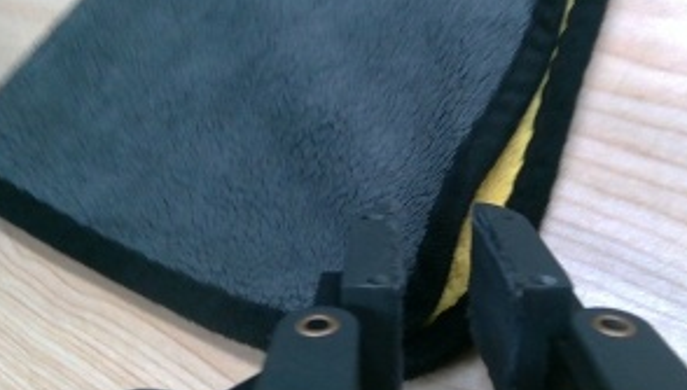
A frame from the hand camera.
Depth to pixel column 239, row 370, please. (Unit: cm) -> Approximately 12.0 cm.
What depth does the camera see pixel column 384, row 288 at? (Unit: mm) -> It's roughly 72 mm from the lens.
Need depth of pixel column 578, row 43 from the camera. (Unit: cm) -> I'd say 14.3 cm.
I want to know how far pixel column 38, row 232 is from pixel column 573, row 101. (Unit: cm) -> Estimated: 16.8 cm.
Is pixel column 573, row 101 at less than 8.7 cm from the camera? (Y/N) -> N
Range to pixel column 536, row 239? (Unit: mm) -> Pixel column 536, row 239 sits about 81 mm away.
